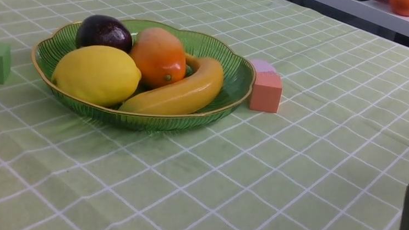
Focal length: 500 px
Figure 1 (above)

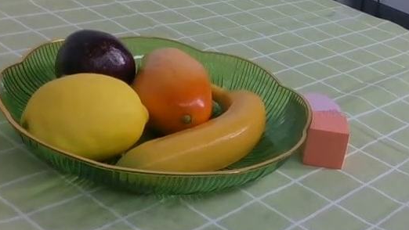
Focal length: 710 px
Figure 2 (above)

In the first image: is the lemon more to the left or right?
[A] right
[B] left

[B]

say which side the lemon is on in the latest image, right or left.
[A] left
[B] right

[A]

